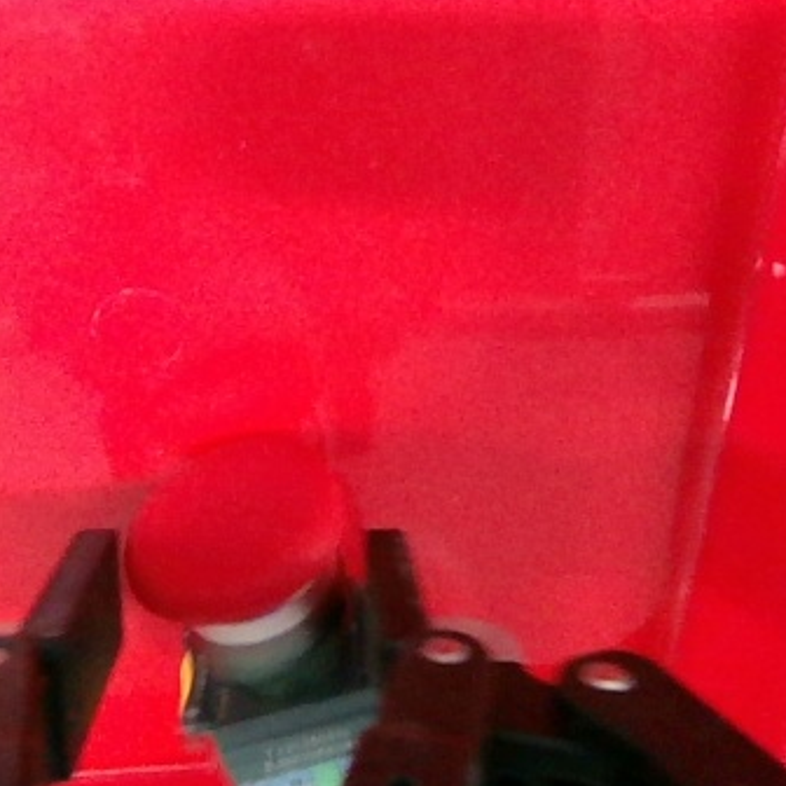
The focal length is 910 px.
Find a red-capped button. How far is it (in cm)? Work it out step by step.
Pixel: (249, 525)
Endpoints: (136, 591), (332, 472)
Apparent size = √((332 − 136)² + (591 − 472)²) = 229 px
True size ≈ 3.7 cm
Depth = focal length × true size ÷ apparent size = 910 × 3.7 ÷ 229 = 14.7 cm
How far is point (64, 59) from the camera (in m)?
0.134
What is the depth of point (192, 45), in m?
0.135
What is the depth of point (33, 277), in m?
0.149
